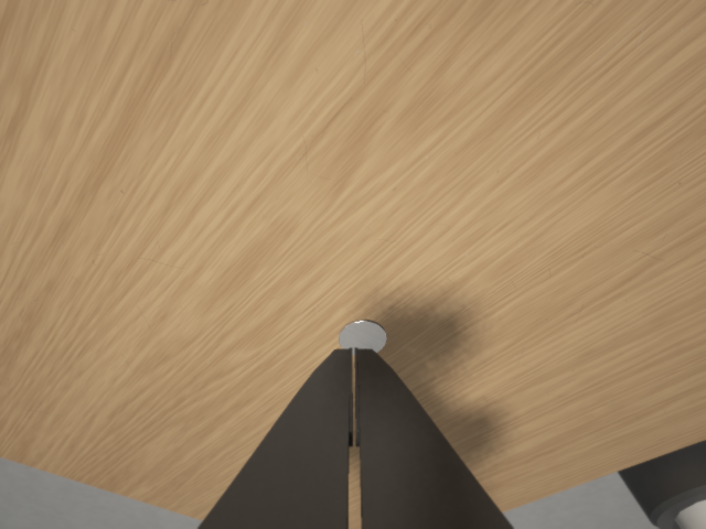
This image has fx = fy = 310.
Question: Along the gripper's pointing direction, would the point at (192, 205) lie beyond a 2.1 inches advance?
Answer: no

Question: Would the gripper have to move left or right to meet the point at (233, 352)?
Answer: With the gripper as reference, the point at (233, 352) sits to the left.

Question: How should the TCP move, along its own three axes, to reach the point at (213, 262) in inches?
Answer: Measured from the fingertips in the gripper frame, the point at (213, 262) lies 2.4 inches left, 0.4 inches up and 1.7 inches forward.

Question: how about the point at (192, 205), up or down from the gripper's centerline in the gripper cam?
Answer: To face the point at (192, 205) head-on, the arm should shift in its camera frame up.

